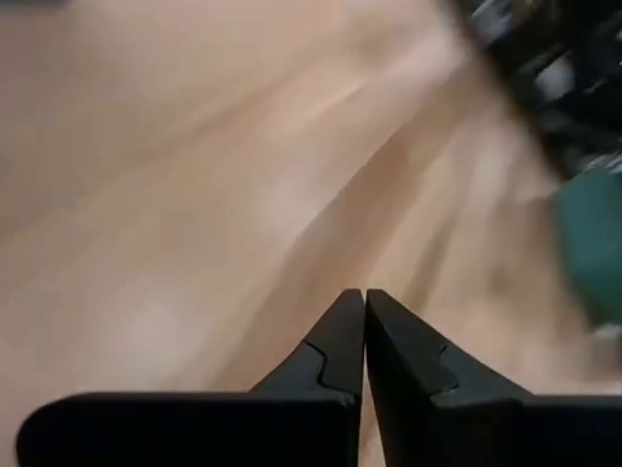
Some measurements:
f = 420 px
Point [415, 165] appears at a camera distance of 11.8 inches.
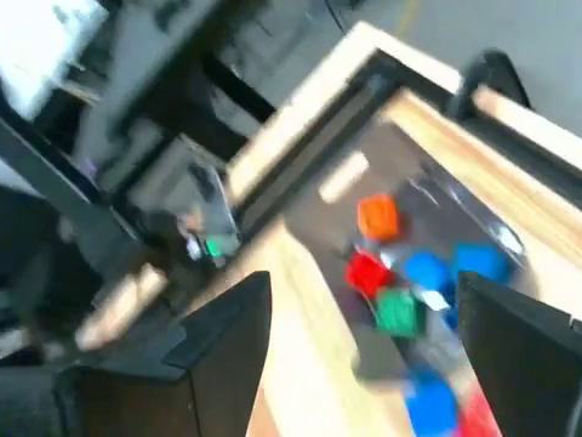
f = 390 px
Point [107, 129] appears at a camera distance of 36.2 inches.
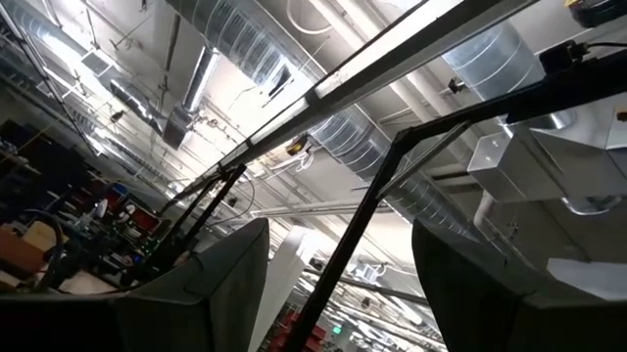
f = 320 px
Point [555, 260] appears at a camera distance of 112.4 inches.
